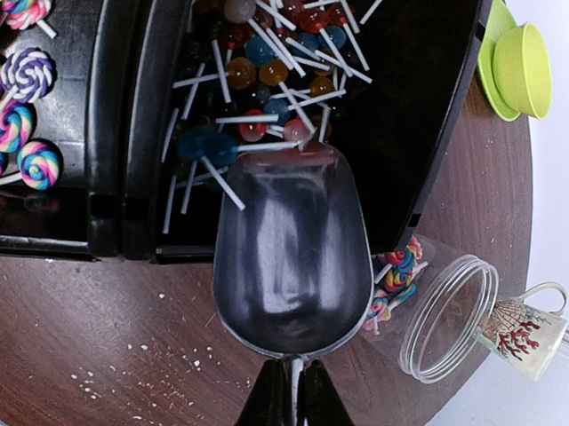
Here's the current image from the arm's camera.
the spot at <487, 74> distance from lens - 26.0 centimeters
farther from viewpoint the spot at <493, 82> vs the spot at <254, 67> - the spot at <493, 82>
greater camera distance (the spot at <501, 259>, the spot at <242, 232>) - the spot at <501, 259>
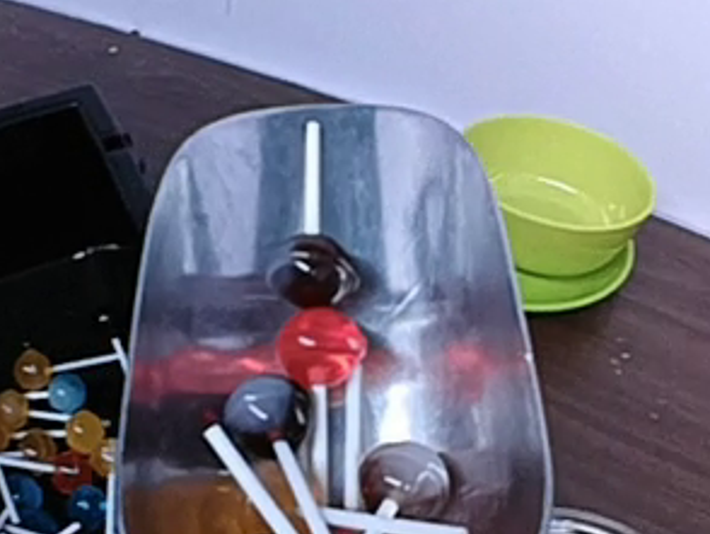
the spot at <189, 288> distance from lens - 13.0 centimeters
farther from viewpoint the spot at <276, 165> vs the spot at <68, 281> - the spot at <68, 281>
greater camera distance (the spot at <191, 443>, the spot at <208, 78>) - the spot at <208, 78>
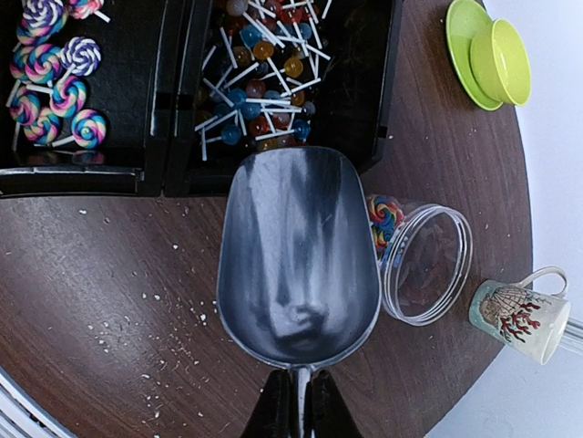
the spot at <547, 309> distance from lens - 29.0 centimeters
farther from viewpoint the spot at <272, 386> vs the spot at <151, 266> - the spot at <151, 266>
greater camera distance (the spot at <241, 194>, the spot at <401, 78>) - the spot at <401, 78>
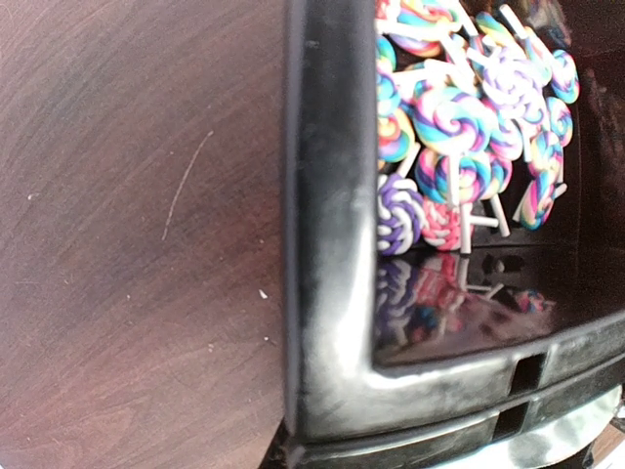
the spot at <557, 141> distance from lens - 11.3 centimeters
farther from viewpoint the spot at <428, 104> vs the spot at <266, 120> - the spot at <266, 120>
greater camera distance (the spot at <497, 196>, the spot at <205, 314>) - the spot at <205, 314>
